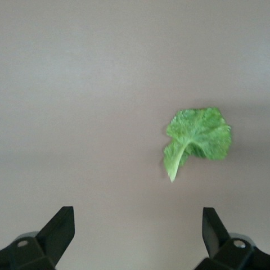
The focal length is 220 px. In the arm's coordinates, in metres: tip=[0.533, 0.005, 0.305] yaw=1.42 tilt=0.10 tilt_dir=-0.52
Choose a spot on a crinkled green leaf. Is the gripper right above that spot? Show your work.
Crinkled green leaf: pixel (198, 137)
Where the gripper would land: (152, 140)
Offset right in the picture ≈ 0.094 m
Offset up in the picture ≈ 0.008 m
Picture right, in the arm's axes = (cos(yaw), sin(yaw)) = (cos(1.42), sin(1.42)) = (0.150, 0.989)
Picture up, in the arm's axes = (-sin(yaw), cos(yaw)) = (-0.989, 0.150)
Move = offset right × picture right + offset up × picture up = 0.094 × (0.150, 0.989) + 0.008 × (-0.989, 0.150) = (0.006, 0.094) m
Goal = tip + move = (0.533, 0.005) + (0.006, 0.094) = (0.539, 0.099) m
Length of the move = √(0.006² + 0.094²) = 0.094 m
Lined up (within 0.02 m)? 0.094 ≥ 0.02, so no
